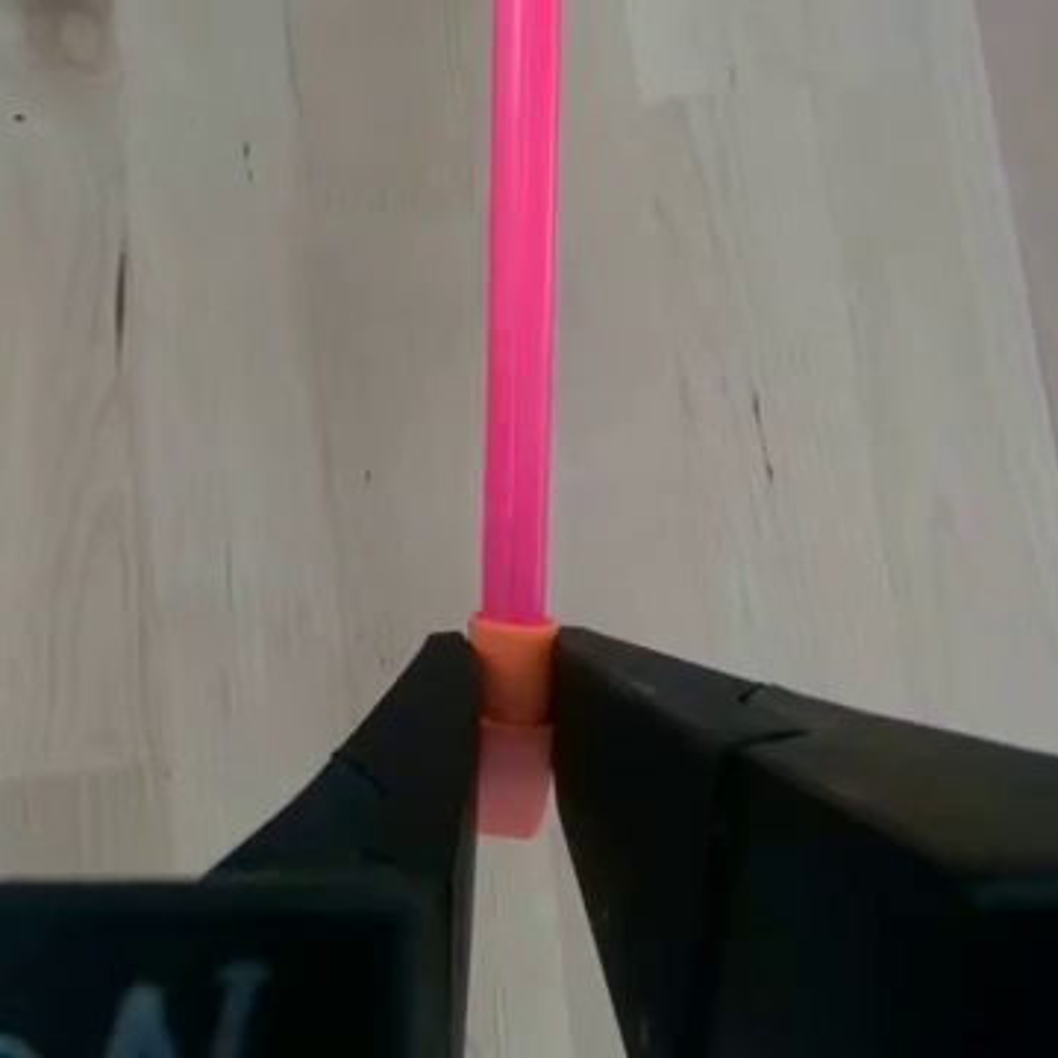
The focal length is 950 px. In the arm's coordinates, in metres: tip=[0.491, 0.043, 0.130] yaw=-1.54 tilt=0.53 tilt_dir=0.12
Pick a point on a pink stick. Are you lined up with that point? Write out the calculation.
Pink stick: pixel (515, 527)
Where the gripper would land: (490, 681)
Error right in the image ≈ 0.000 m
Error up in the image ≈ 0.017 m
Image right, in the arm's axes = (cos(yaw), sin(yaw)) = (cos(-1.54), sin(-1.54)) = (0.031, -1.000)
Image up, in the arm's axes = (-sin(yaw), cos(yaw)) = (1.000, 0.031)
Move = error right × image right + error up × image up = 0.000 × (0.031, -1.000) + 0.017 × (1.000, 0.031) = (0.017, 0.001) m
New position = tip + move = (0.491, 0.043) + (0.017, 0.001) = (0.508, 0.044) m
Distance to move = √(0.017² + 0.001²) = 0.017 m
Lined up (within 0.02 m)? 0.017 < 0.02, so yes
